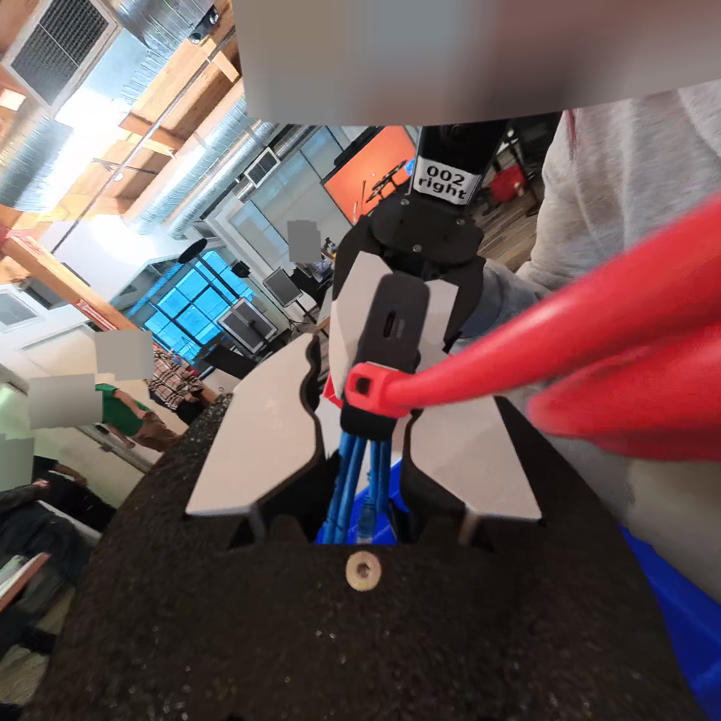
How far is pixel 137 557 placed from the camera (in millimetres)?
54

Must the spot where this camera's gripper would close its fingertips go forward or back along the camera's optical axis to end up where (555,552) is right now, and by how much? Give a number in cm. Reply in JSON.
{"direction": "back", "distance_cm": 8.8}

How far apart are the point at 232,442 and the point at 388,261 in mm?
155

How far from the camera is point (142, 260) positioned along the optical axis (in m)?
4.26

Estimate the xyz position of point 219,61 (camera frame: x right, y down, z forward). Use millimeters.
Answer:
(-1568, -3314, 3356)

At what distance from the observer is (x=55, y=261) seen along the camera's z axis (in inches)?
118.46

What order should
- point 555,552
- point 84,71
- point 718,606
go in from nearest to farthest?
point 555,552
point 718,606
point 84,71

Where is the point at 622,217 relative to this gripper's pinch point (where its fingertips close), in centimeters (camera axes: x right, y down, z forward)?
(22.0, -11.1, 11.1)

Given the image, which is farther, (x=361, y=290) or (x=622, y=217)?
(x=622, y=217)

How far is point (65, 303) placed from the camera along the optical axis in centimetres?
424.2

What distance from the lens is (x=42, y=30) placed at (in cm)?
167.8

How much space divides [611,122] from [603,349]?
1.024 ft

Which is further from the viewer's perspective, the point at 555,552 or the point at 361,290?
the point at 361,290

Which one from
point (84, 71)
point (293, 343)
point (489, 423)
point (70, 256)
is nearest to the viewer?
point (489, 423)

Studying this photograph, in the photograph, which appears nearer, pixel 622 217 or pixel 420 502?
pixel 420 502

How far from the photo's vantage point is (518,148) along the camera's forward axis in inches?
111.39

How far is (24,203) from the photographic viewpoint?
2213 mm

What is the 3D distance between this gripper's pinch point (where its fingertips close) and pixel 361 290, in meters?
0.05

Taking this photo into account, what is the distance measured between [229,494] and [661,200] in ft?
1.06

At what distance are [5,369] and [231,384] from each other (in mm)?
2317

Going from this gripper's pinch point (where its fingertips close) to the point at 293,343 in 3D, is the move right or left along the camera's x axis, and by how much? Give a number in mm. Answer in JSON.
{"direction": "left", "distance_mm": 26}

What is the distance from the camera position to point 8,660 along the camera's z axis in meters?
3.22

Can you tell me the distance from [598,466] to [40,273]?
4350 millimetres

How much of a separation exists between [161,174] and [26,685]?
544.2 centimetres

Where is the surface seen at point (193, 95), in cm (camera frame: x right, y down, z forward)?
(-217.7, -344.7, 393.6)

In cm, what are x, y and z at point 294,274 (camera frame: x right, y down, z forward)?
(-75.7, -99.1, 349.3)

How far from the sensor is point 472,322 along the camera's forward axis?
31.2cm
